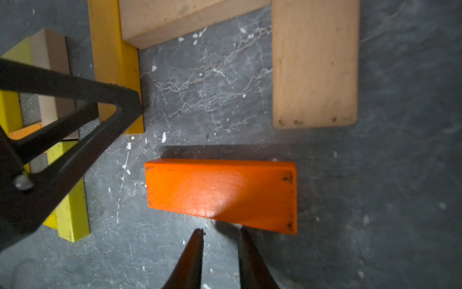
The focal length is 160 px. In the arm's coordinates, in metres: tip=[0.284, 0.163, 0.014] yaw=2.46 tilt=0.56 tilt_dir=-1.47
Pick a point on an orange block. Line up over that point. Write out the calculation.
Orange block: at (238, 192)
Going straight down, the gripper lands at: (228, 230)
Error right in the image: about 0.011 m
Error up in the image: about 0.029 m
Image right, in the arm's axes = (cos(yaw), sin(yaw)) = (cos(2.46), sin(2.46)) = (-0.777, 0.630)
Image up, in the arm's axes = (-sin(yaw), cos(yaw)) = (-0.630, -0.777)
Move = error right * image right + error up * image up = 0.011 * (-0.777, 0.630) + 0.029 * (-0.630, -0.777) = (-0.027, -0.016) m
Goal = tip + move = (0.284, 0.163) + (-0.027, -0.016) = (0.257, 0.147) m
Length of the move = sqrt((-0.027)^2 + (-0.016)^2) = 0.031 m
Lined up before moving (within 0.02 m)? 0.031 >= 0.02, so no
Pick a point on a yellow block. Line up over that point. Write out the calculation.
Yellow block: at (114, 54)
Going straight down, the gripper lands at: (228, 230)
Error right in the image: about -0.072 m
Error up in the image: about 0.103 m
Image right, in the arm's axes = (cos(yaw), sin(yaw)) = (cos(2.46), sin(2.46)) = (-0.777, 0.630)
Image up, in the arm's axes = (-sin(yaw), cos(yaw)) = (-0.630, -0.777)
Move = error right * image right + error up * image up = -0.072 * (-0.777, 0.630) + 0.103 * (-0.630, -0.777) = (-0.009, -0.125) m
Goal = tip + move = (0.284, 0.163) + (-0.009, -0.125) = (0.275, 0.038) m
Length of the move = sqrt((-0.009)^2 + (-0.125)^2) = 0.125 m
Lined up before moving (within 0.02 m)? 0.125 >= 0.02, so no
